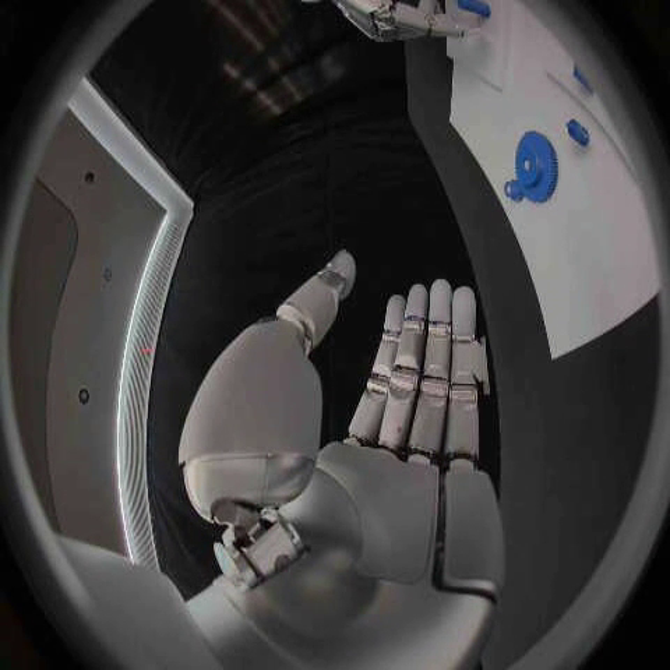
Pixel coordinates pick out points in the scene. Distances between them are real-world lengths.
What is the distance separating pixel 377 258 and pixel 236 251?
80.3cm

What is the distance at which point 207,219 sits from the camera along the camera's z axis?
1199 millimetres

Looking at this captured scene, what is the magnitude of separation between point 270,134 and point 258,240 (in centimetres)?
74.8

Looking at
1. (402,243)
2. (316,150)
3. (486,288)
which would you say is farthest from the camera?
(316,150)

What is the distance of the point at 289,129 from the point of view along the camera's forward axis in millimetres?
1038

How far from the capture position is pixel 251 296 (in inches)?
34.50

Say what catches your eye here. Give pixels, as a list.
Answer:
- gear (535, 159)

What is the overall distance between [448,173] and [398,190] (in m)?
0.512

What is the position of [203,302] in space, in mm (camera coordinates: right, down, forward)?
(-820, -164, 998)

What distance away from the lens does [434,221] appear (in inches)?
25.87

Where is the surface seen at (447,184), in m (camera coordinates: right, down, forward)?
(0.249, -0.274, 0.340)

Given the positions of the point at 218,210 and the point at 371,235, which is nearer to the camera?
the point at 371,235

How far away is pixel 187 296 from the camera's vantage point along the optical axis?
3.518ft

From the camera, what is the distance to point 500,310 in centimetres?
23.2

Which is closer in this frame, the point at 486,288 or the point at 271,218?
the point at 486,288

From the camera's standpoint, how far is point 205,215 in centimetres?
122.2

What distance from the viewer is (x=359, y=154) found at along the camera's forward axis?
0.878 metres

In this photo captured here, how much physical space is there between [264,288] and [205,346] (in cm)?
44.8
